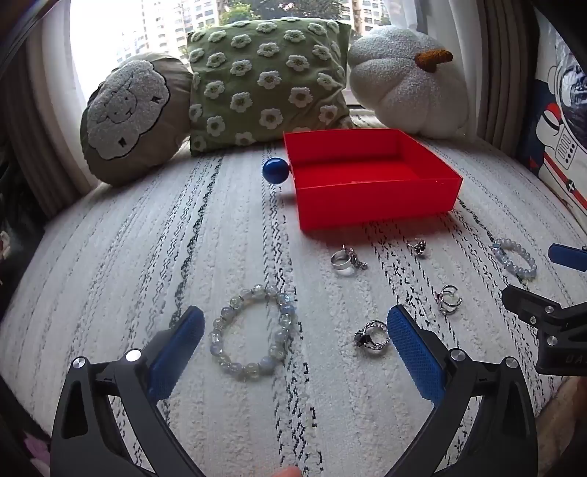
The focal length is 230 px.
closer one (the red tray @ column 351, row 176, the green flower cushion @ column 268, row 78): the red tray
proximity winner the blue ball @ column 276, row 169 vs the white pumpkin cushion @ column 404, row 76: the blue ball
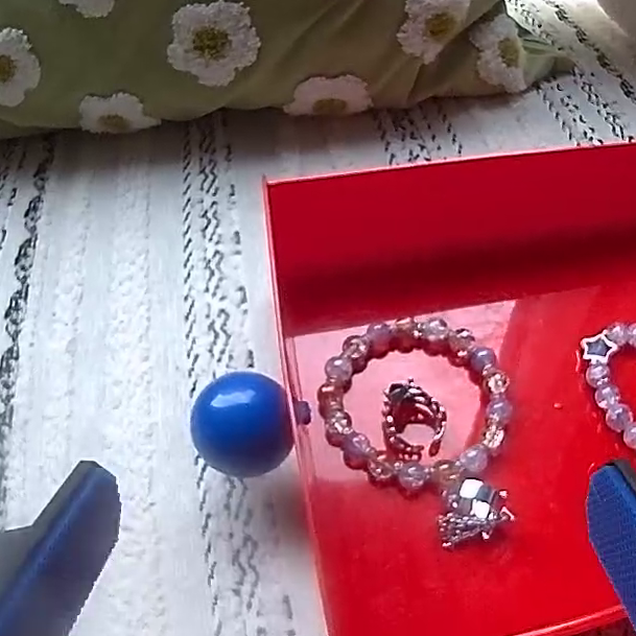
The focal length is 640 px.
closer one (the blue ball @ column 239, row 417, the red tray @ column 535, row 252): the blue ball
